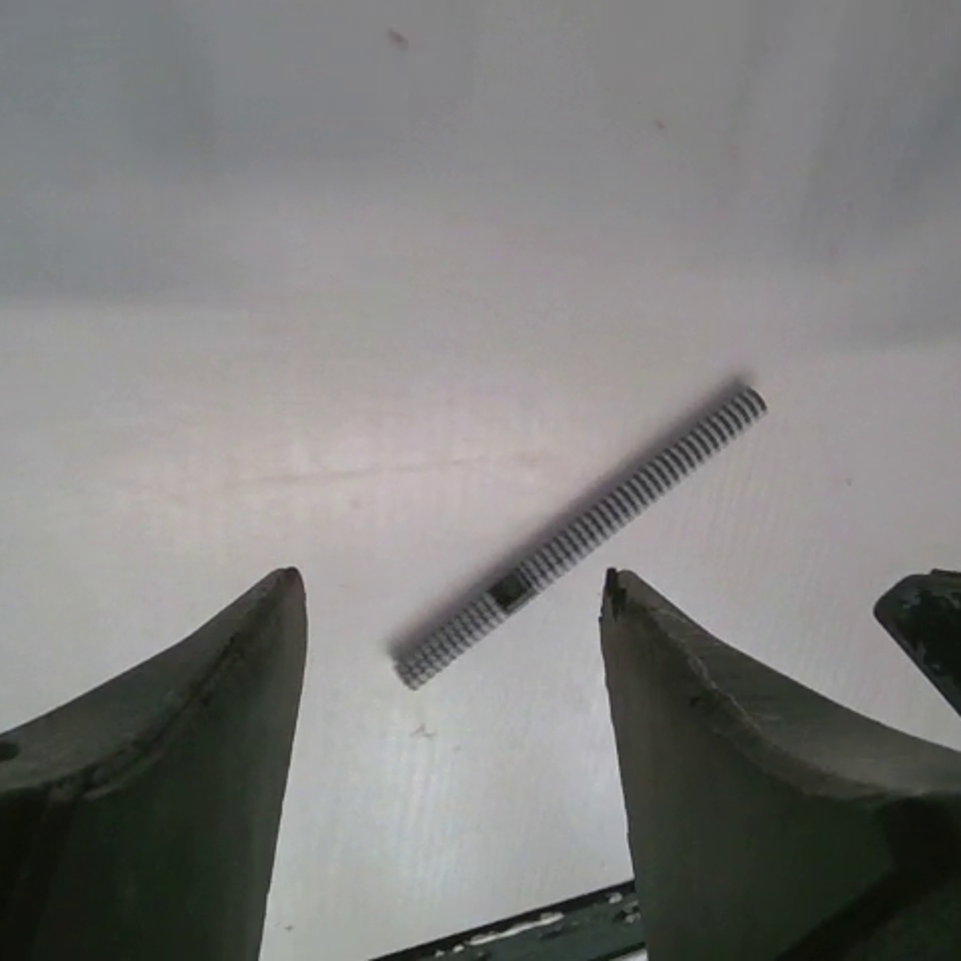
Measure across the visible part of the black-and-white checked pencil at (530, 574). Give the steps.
Real span: about 13.3 cm
Edges: (401, 676), (758, 395)
Apparent span = sqrt((758 - 401)^2 + (676 - 395)^2) = 454 px
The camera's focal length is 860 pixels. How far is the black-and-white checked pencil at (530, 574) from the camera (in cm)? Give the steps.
Depth = focal length * real span / apparent span = 860 * 13.3 / 454 = 25.2 cm
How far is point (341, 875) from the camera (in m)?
0.285
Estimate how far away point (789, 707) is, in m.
0.085
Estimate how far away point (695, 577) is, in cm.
27.9
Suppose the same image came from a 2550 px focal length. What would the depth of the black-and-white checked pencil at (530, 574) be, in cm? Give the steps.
Depth = focal length * real span / apparent span = 2550 * 13.3 / 454 = 74.7 cm
